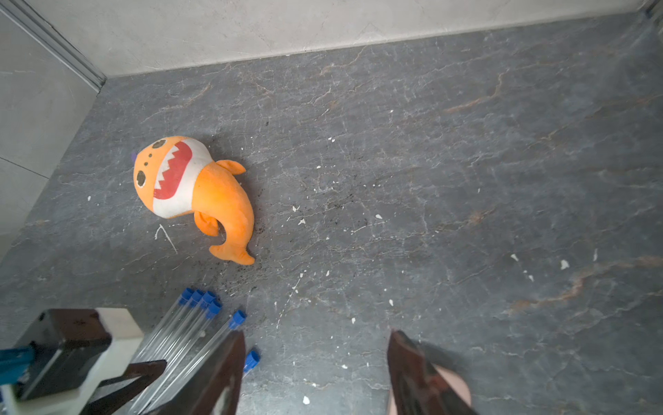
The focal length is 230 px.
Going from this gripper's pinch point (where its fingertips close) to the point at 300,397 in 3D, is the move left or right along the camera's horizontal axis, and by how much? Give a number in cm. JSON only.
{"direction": "left", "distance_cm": 2.2}

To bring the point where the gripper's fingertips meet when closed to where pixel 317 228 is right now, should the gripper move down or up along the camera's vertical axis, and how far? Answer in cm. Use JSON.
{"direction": "up", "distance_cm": 2.3}

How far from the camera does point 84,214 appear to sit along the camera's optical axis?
17.72 inches

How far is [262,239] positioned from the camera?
34.9 cm

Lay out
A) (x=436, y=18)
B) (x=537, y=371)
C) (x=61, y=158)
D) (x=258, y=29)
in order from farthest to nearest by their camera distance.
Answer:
(x=61, y=158) → (x=258, y=29) → (x=436, y=18) → (x=537, y=371)

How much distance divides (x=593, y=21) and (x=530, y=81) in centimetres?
14.5

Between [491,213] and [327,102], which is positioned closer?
[491,213]

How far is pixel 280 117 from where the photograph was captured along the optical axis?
1.414 ft

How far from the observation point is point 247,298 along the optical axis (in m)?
0.32

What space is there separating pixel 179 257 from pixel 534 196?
0.51 meters

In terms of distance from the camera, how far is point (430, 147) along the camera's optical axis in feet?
1.13

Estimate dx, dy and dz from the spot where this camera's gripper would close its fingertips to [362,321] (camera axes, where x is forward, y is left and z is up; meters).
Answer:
(0.186, -0.051, -0.078)

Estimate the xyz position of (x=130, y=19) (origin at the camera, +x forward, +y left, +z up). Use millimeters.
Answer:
(500, 407, 380)

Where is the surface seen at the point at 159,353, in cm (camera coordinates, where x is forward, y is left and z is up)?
(32.0, 22.0, -18.7)

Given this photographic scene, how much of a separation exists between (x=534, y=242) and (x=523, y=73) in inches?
10.03

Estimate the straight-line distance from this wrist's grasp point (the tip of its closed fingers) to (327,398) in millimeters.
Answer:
223

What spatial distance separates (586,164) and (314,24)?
48.0 cm

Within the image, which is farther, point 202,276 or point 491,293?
point 202,276

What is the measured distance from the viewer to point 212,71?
0.53 metres

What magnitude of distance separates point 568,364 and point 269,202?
38.7 centimetres

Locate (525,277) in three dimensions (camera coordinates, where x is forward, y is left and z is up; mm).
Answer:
(263, -235, -74)

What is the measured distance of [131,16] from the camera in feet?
1.62

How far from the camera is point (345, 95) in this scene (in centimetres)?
41.6

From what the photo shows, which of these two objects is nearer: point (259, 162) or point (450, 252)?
point (450, 252)

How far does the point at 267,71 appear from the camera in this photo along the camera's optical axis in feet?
1.59

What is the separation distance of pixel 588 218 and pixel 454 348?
0.700 ft

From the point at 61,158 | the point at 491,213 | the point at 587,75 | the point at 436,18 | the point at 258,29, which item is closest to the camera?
the point at 491,213
